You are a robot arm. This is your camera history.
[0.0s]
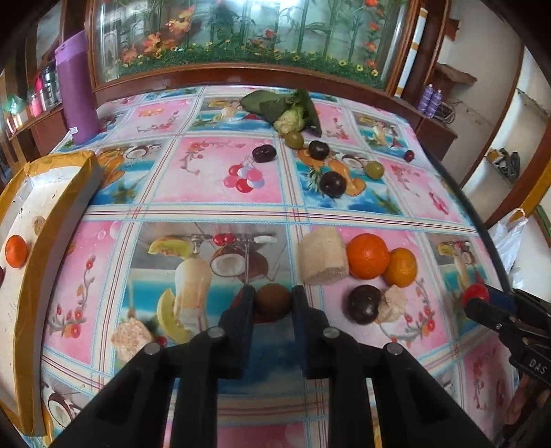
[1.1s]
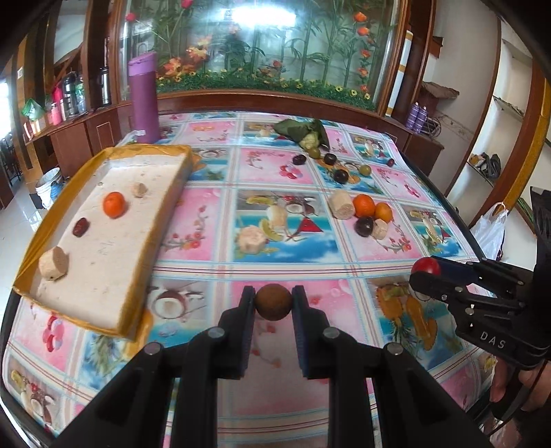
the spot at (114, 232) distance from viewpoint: 21.6 cm
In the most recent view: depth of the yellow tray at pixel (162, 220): 21.0 cm
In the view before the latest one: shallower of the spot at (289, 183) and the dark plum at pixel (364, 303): The dark plum at pixel (364, 303)
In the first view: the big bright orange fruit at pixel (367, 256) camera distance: 13.6 cm
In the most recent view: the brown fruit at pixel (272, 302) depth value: 10.9 cm
